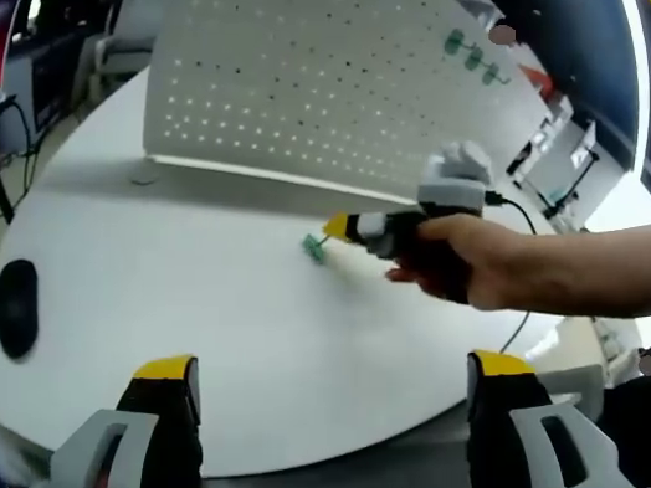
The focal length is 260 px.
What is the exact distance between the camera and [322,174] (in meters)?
0.42

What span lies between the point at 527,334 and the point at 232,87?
2.231ft

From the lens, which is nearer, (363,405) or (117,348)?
(117,348)

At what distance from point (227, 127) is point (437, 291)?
1.070ft

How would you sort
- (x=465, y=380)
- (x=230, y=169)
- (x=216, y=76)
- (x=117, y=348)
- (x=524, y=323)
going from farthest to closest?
(x=524, y=323), (x=230, y=169), (x=465, y=380), (x=216, y=76), (x=117, y=348)

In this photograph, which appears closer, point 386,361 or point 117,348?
point 117,348

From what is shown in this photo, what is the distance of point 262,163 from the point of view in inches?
14.87

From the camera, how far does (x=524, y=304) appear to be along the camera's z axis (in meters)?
0.17

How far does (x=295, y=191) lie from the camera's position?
0.41m

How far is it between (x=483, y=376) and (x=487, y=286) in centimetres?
13.3

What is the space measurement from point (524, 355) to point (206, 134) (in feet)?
2.16

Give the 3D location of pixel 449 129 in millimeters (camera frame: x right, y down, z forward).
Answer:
(217, -200, 398)

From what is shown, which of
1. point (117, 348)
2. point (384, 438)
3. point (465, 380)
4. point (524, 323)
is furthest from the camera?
point (524, 323)

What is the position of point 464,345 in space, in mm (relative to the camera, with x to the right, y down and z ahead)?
(203, 152, 332)

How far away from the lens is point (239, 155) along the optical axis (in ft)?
1.17

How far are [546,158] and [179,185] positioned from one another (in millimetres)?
5453

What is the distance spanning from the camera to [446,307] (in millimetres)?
370

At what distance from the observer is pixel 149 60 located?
49.11 inches

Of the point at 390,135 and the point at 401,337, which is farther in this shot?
the point at 390,135

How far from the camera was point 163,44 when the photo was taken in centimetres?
19.6

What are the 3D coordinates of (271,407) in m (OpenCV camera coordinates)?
(-0.047, 0.143, 0.196)

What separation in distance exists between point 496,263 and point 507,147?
1.483 feet

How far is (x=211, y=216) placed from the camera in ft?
1.00
